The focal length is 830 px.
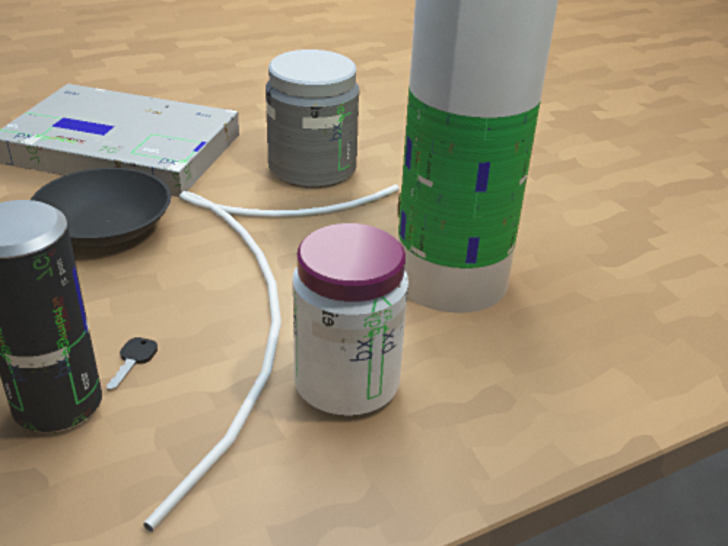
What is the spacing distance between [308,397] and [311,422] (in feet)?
0.050

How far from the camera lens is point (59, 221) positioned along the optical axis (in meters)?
0.442

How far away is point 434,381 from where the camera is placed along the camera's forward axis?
546 mm

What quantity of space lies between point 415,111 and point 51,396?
0.929 ft

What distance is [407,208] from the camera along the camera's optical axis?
0.585 m

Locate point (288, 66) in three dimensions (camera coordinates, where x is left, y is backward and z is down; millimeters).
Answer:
(64, -711, -175)

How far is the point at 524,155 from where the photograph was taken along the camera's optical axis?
0.550m

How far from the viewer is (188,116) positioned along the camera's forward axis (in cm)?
79.8

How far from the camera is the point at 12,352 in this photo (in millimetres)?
456

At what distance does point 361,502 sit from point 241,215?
1.028 ft

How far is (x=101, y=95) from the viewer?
827 millimetres

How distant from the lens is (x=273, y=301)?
1.965ft

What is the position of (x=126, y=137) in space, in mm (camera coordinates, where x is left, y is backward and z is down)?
(214, -756, -122)

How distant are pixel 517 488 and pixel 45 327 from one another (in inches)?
10.94

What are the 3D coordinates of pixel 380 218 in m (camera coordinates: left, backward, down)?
(-0.014, -0.710, -0.047)

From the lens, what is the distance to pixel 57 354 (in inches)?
18.25
